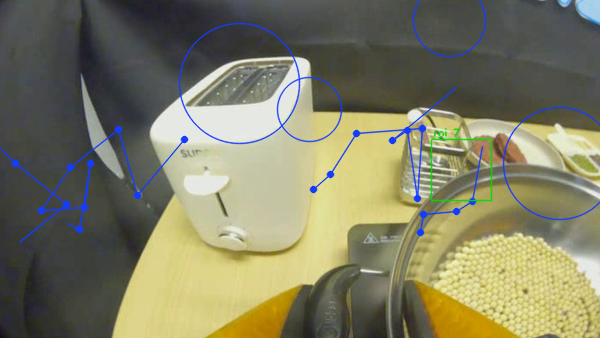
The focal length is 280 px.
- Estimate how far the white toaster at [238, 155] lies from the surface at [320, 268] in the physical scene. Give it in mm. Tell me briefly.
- Looks like 195 millimetres.
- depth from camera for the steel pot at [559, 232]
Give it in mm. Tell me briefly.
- About 177 millimetres from the camera.
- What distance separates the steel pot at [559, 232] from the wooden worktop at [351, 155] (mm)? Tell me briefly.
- Roughly 392 millimetres.
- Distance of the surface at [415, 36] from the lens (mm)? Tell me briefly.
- About 457 millimetres.
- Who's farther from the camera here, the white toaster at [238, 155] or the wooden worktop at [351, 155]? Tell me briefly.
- The wooden worktop.
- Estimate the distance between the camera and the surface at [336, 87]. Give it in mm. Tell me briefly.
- Approximately 569 millimetres.
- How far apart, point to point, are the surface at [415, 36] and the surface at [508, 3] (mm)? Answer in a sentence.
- It comes to 244 millimetres.
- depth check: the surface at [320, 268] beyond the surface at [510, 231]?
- Yes
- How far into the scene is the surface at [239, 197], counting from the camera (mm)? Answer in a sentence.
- It's 275 millimetres away.
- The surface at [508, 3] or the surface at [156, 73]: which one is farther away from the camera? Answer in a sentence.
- The farther one is the surface at [156, 73].
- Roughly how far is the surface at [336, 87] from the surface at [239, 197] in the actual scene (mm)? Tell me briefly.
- 398 millimetres
